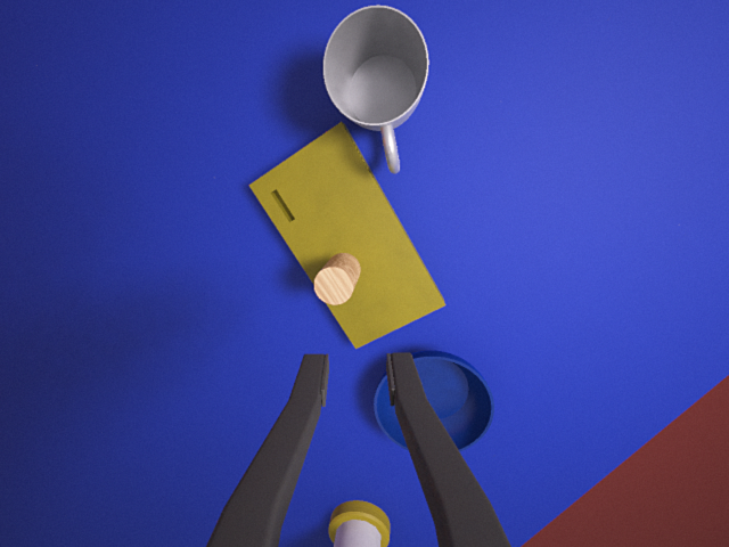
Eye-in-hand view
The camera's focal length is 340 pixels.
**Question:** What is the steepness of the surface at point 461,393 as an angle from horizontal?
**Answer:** 2 deg

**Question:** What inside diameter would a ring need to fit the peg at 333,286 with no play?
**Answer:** 3.7 cm

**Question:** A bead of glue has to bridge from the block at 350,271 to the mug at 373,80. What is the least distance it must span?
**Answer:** 1.1 cm

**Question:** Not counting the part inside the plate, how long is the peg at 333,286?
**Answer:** 5.6 cm

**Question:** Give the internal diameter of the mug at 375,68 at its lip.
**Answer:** 7.5 cm

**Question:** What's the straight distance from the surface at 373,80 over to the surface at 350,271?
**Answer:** 18.8 cm

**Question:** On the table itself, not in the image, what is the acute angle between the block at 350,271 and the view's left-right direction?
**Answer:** 59 deg

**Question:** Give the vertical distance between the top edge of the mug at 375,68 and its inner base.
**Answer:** 8.9 cm

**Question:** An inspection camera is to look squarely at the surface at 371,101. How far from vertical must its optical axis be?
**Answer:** 0 deg

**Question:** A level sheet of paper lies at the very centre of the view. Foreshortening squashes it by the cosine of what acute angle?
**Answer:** 18 deg

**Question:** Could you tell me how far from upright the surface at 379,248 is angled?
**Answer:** 90 deg

